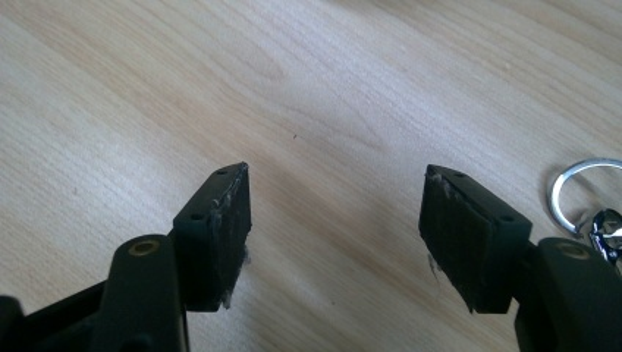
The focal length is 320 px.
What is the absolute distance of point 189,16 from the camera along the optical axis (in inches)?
5.09

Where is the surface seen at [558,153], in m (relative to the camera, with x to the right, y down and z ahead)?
(0.097, -0.009, 0.124)

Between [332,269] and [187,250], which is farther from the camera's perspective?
[332,269]

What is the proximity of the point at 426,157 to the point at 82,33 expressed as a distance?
0.480 ft

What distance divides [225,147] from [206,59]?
3.7 centimetres

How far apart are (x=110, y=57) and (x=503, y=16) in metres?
0.16

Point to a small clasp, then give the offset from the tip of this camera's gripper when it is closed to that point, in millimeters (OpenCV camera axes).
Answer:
[586,191], offset (97, 0, 10)

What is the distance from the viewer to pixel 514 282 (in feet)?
0.23

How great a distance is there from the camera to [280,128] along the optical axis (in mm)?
124

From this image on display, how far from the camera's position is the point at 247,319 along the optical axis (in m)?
0.12

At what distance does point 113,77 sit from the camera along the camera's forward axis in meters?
0.13

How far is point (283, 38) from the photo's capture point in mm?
128

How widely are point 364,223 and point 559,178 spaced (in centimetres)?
7.8

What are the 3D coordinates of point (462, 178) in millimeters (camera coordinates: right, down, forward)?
(41, 1, 86)

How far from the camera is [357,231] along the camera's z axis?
0.392 feet

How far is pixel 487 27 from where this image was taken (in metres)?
0.13
